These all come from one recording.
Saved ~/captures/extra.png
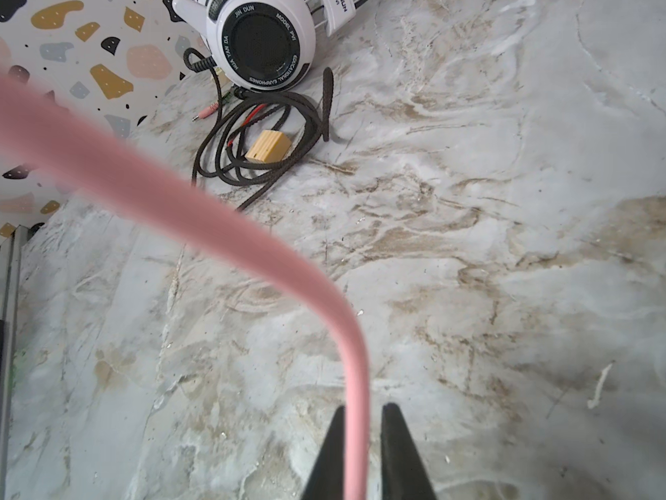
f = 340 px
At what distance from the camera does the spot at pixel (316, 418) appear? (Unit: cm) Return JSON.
{"value_cm": 17.8}
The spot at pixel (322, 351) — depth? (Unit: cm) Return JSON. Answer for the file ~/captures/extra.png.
{"value_cm": 19.3}
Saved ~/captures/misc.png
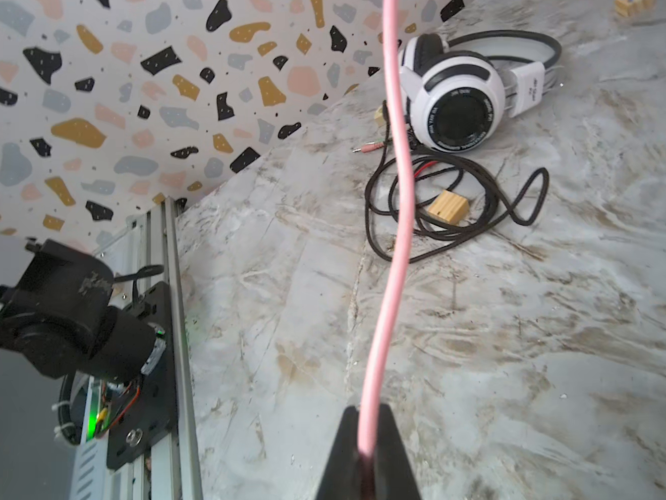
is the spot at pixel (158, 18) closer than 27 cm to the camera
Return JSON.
{"value": false}
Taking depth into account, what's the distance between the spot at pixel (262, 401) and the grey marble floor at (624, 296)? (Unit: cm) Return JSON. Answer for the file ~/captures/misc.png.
{"value_cm": 30.2}
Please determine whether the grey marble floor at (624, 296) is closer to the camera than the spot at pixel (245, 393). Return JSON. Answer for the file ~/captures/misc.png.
{"value": true}
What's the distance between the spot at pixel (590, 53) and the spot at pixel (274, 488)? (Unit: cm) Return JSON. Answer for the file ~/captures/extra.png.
{"value_cm": 28.5}
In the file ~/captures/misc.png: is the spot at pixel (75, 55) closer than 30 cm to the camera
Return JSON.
{"value": false}
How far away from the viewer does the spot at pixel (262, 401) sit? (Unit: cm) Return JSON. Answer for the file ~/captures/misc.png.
{"value_cm": 32.0}
